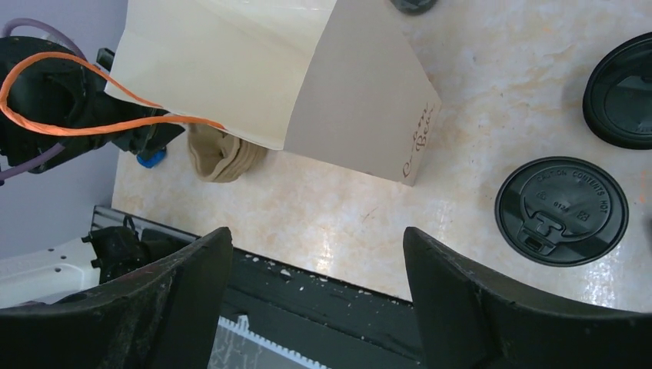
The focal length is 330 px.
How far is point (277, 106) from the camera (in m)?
0.464
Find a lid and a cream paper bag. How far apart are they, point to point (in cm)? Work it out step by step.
Lid: pixel (562, 213), depth ≈ 25.9 cm
Cream paper bag: pixel (306, 111), depth ≈ 19.1 cm
Difference in the image plane ≈ 20.8 cm
Depth difference = 25.9 - 19.1 = 6.8 cm
Straight-line distance = √(difference in the image plane² + depth difference²) = √(20.8² + 6.8²) = 21.9 cm
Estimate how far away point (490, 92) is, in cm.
38.4
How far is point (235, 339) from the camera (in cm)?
53.7
